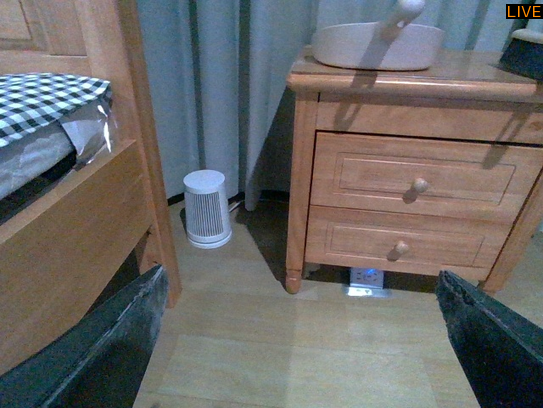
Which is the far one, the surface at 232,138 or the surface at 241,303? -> the surface at 232,138
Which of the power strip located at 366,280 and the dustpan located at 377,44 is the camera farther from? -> the power strip
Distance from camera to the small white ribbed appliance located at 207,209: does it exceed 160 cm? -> nope
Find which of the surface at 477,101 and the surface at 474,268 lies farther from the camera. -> the surface at 474,268
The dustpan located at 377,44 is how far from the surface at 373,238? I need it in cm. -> 35.1 cm
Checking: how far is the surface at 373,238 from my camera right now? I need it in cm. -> 67.4 cm
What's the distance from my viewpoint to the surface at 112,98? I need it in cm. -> 49.7 cm
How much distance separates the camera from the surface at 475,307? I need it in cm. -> 8.3 cm
